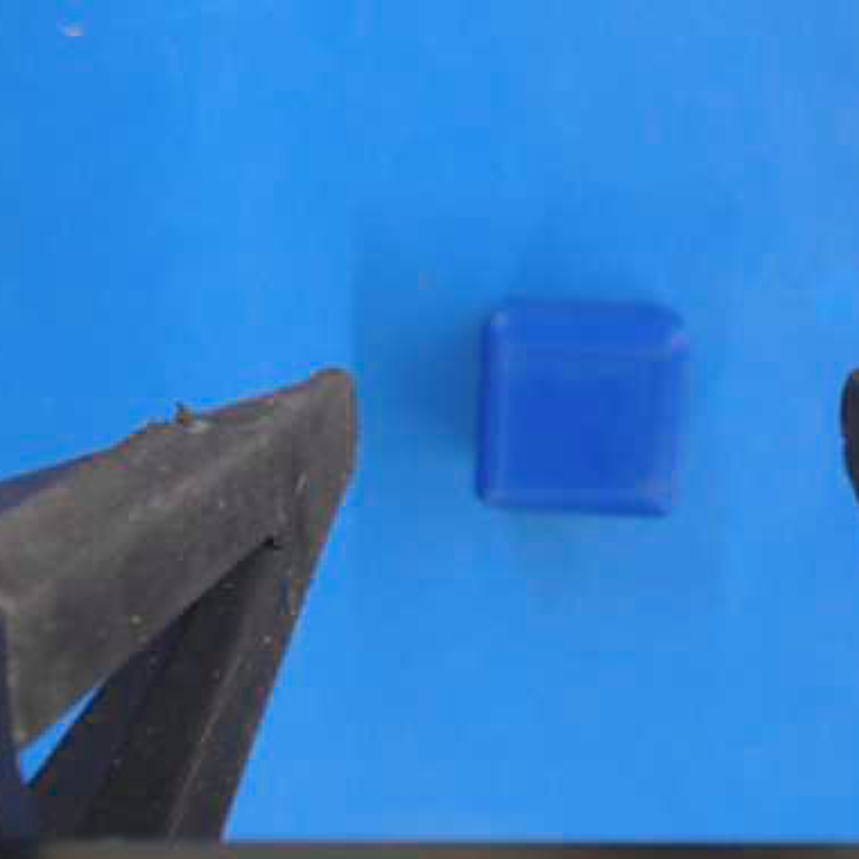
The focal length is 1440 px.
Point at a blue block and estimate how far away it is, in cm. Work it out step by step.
Pixel: (582, 408)
Edge pixels: (477, 401), (683, 410)
Size in the image = √((683 − 477)² + (410 − 401)²) = 206 px
True size ≈ 4.1 cm
Distance = focal length × true size ÷ size in the image = 1440 × 4.1 ÷ 206 = 28.7 cm
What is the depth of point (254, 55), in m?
0.312
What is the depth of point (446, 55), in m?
0.312
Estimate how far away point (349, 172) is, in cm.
31.5
